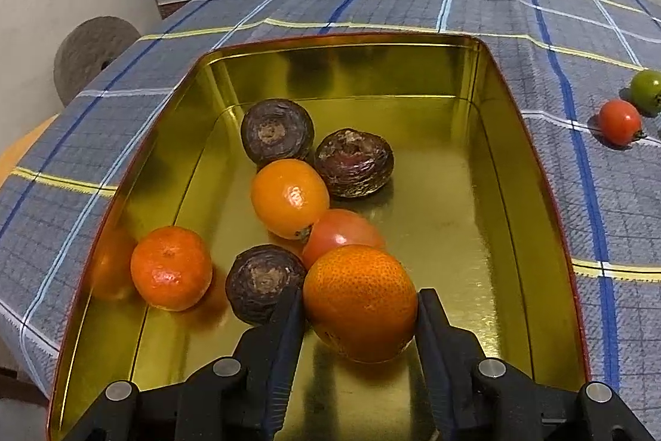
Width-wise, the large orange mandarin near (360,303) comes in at 4 centimetres.
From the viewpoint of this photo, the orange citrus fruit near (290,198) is 15 centimetres away.
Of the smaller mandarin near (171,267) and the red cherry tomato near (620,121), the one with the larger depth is the red cherry tomato.
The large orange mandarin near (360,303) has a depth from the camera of 10 centimetres.
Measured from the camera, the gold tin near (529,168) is 14 centimetres away.
